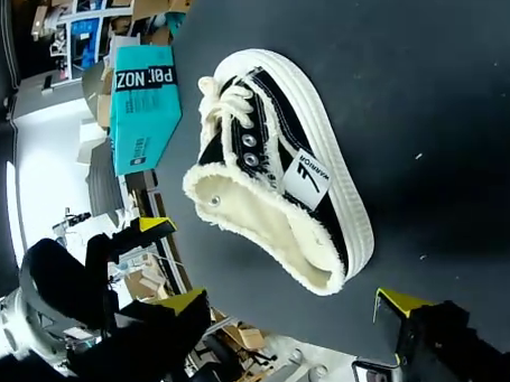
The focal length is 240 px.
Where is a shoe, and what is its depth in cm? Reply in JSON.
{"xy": [274, 186], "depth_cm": 15.9}
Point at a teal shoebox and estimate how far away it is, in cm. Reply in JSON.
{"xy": [144, 108], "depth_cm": 38.2}
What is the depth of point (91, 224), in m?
2.281
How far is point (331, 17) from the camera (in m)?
0.165
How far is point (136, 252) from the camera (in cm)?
114.1
